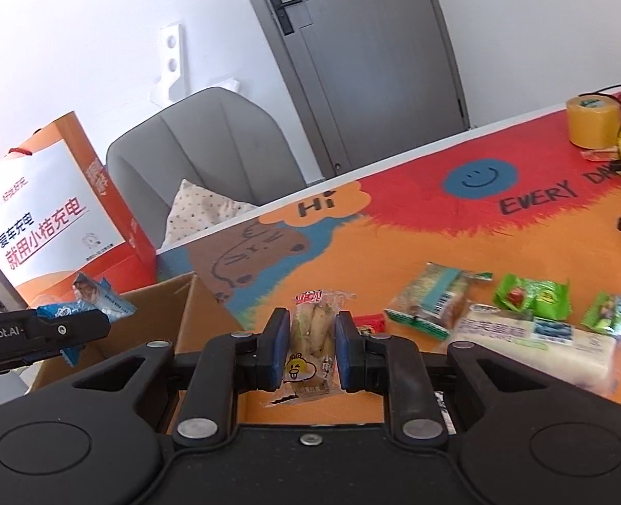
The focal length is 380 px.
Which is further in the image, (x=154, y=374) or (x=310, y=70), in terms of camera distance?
(x=310, y=70)

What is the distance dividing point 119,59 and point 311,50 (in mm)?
995

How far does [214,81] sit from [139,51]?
44.1 cm

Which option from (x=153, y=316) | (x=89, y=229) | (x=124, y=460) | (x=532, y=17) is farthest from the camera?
(x=532, y=17)

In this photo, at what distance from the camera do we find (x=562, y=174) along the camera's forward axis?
1.219ft

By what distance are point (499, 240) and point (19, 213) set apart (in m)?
0.57

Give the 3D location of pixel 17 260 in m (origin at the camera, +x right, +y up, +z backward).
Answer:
(-0.409, -0.019, -0.422)

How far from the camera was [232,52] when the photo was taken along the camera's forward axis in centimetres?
166.6

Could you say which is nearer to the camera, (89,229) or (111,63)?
(89,229)

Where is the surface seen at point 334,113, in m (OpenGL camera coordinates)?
(0.124, 0.715, -1.886)

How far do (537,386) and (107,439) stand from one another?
0.273 ft

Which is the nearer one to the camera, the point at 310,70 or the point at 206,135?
the point at 206,135

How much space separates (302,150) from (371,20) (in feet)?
2.56

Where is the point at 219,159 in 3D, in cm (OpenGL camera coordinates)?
(-24.0, 24.2, -96.9)

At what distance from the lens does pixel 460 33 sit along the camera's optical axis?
1.49m

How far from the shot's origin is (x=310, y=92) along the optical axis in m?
1.81

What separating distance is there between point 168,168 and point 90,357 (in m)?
0.69

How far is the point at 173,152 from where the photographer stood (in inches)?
36.67

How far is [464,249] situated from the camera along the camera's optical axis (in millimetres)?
350

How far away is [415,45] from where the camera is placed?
1692 millimetres

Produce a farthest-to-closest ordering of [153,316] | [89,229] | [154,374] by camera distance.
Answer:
[89,229] > [153,316] > [154,374]

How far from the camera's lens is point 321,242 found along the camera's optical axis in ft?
1.48

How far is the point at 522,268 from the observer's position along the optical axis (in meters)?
0.30
